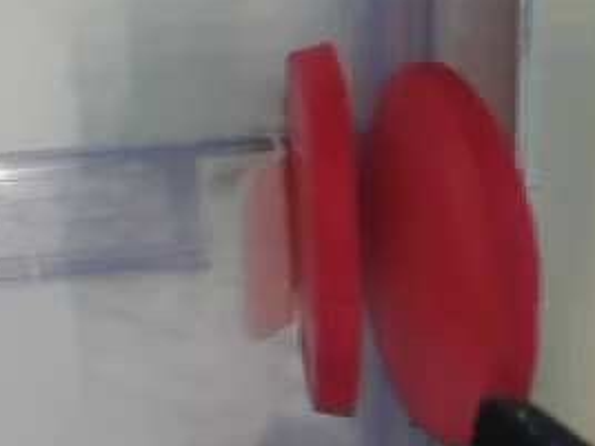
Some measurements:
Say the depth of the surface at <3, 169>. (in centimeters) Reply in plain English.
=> I'd estimate 27 cm.
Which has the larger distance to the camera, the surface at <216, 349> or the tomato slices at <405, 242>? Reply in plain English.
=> That's the surface at <216, 349>.
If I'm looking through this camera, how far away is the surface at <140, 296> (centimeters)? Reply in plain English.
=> Estimated at 28 cm.
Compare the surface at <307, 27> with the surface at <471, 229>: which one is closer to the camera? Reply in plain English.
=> The surface at <471, 229>, by the look of it.
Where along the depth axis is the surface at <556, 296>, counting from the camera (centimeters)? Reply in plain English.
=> Looks like 30 cm.
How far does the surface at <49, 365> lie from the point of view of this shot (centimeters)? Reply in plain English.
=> 29 cm from the camera.
